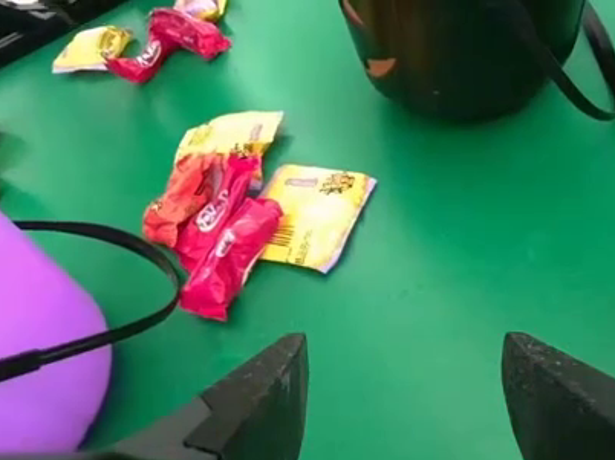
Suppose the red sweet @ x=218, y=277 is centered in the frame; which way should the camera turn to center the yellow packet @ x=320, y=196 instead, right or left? Right
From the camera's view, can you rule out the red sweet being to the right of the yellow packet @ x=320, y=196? Yes
